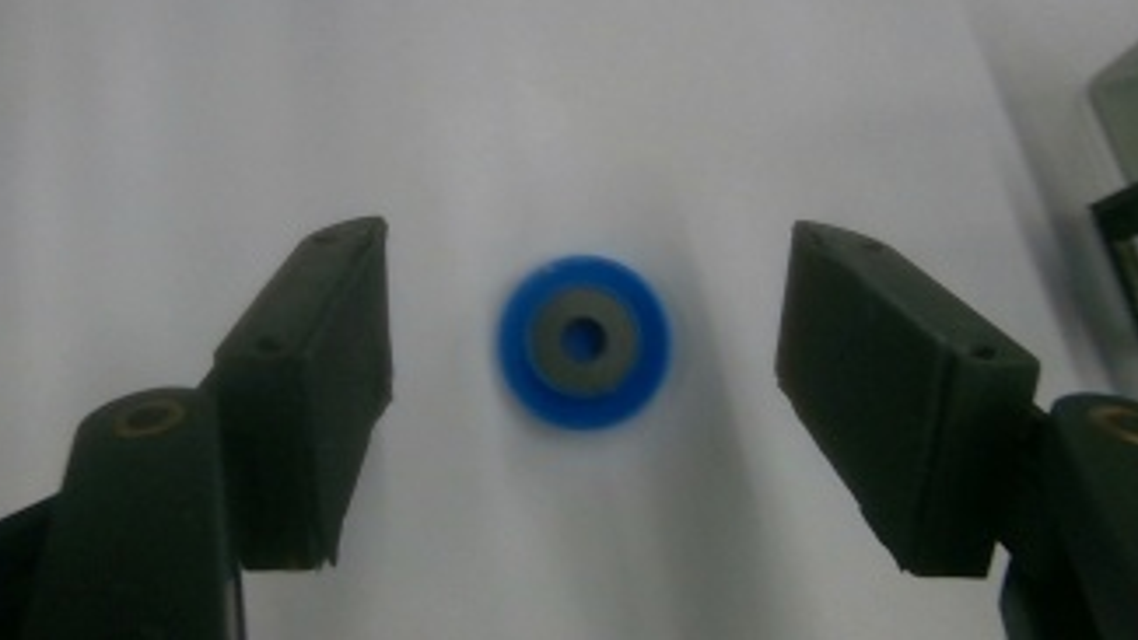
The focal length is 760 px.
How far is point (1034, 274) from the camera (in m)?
0.132
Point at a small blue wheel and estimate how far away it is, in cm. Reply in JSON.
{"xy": [583, 333], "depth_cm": 12.9}
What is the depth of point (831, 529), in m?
0.122
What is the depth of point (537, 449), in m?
0.130
